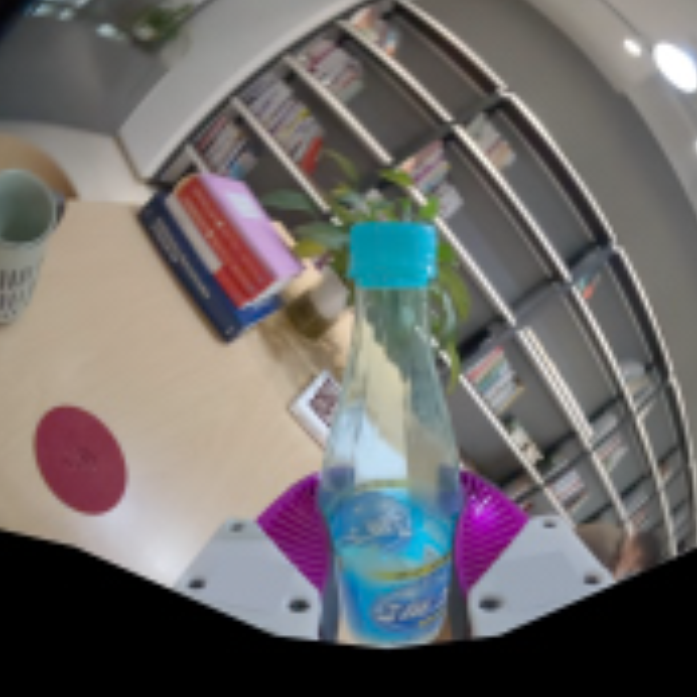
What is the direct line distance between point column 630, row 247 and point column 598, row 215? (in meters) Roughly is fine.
0.57m

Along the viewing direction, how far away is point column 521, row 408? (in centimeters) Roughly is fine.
217cm

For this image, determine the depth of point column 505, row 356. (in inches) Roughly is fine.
82in

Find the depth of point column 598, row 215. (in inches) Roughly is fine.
60in

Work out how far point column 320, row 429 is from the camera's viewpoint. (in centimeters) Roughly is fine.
51cm

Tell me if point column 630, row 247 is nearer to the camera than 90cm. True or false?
false

